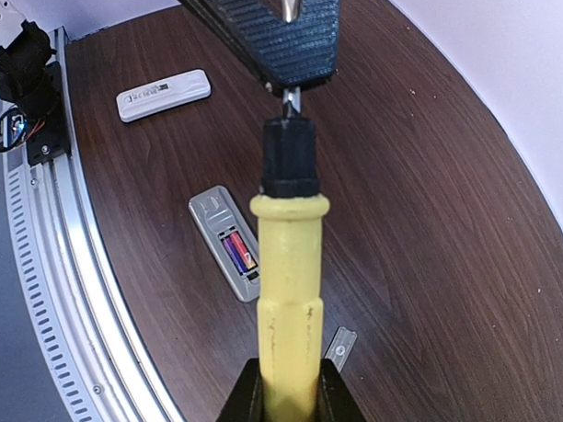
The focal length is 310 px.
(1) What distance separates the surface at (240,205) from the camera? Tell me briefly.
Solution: About 0.367 meters.
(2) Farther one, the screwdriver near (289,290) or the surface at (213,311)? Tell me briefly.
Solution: The surface at (213,311) is deeper.
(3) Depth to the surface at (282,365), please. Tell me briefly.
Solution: About 0.073 meters from the camera.
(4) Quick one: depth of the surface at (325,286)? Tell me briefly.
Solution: Its depth is about 0.349 meters.
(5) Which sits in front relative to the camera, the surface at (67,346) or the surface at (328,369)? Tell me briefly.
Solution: It looks like the surface at (328,369) is nearer.
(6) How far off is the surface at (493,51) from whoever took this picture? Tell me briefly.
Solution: The camera is 0.471 meters from the surface at (493,51).
